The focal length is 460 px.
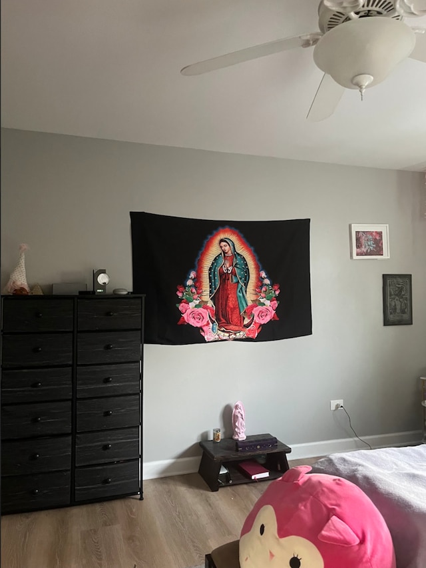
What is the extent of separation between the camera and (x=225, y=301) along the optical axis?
359cm

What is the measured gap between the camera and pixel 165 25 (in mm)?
1956

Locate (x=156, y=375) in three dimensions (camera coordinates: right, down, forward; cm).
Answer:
(-42, 68, 344)

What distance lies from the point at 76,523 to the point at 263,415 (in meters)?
1.60

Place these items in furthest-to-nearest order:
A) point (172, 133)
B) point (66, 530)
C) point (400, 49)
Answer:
1. point (172, 133)
2. point (66, 530)
3. point (400, 49)

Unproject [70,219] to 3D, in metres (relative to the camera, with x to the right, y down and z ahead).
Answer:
(-1.01, -0.46, 3.26)

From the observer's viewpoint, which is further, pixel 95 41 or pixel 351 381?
pixel 351 381

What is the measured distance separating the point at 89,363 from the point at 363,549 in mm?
2001

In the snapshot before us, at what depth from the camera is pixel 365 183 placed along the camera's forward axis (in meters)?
4.05

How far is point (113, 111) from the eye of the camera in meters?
2.83

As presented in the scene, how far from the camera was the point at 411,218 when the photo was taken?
4176 mm

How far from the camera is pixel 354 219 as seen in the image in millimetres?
4004

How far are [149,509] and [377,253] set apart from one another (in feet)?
9.03

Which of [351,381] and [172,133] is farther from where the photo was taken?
[351,381]

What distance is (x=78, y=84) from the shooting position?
97.0 inches

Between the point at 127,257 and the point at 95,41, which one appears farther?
the point at 127,257

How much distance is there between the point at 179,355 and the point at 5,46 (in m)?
2.24

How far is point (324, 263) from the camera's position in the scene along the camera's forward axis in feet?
12.8

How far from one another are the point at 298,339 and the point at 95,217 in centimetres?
187

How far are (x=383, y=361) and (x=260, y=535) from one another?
112 inches

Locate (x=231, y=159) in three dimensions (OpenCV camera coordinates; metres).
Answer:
(0.15, -0.98, 3.66)

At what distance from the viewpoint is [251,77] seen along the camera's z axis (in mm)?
2400

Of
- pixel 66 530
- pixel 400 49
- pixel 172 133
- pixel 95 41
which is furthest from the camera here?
pixel 172 133
